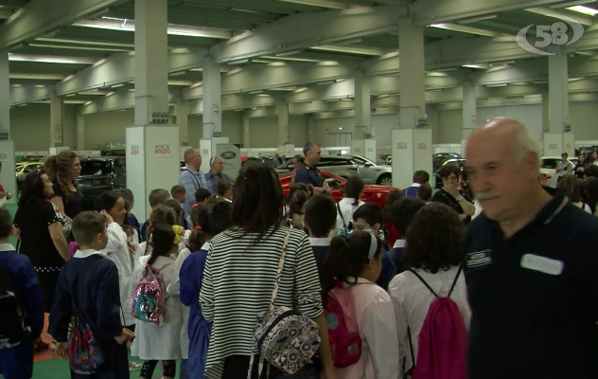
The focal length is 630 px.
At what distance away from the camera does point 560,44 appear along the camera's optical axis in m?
23.7

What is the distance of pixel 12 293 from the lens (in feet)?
13.8

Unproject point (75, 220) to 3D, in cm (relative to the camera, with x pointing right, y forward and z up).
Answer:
(-149, 421, -20)

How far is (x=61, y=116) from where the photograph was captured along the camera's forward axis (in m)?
35.0

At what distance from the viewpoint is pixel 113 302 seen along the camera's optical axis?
3.96m

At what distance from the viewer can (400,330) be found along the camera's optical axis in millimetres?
3330

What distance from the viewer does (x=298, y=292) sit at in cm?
288

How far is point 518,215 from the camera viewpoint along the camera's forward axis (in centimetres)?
193

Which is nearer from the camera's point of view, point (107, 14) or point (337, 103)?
point (107, 14)

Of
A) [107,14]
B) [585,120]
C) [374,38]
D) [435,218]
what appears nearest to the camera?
[435,218]

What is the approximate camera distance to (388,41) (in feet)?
81.1

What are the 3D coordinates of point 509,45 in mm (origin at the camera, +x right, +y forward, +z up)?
(7867, 23656, 5357)

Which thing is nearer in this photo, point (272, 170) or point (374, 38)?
point (272, 170)

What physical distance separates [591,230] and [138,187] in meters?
13.5

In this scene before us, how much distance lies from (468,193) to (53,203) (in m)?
5.41

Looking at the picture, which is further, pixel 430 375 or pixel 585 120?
pixel 585 120

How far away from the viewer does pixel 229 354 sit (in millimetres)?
2922

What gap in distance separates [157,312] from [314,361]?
72.6 inches

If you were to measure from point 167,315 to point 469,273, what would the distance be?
2.95 m

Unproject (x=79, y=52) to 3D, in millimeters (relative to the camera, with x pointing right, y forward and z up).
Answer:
(-9133, 26281, 5676)

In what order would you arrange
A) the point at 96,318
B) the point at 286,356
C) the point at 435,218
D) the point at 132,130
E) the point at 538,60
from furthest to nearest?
the point at 538,60, the point at 132,130, the point at 96,318, the point at 435,218, the point at 286,356

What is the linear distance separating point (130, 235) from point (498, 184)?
456 centimetres

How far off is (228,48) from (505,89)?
21.8 meters
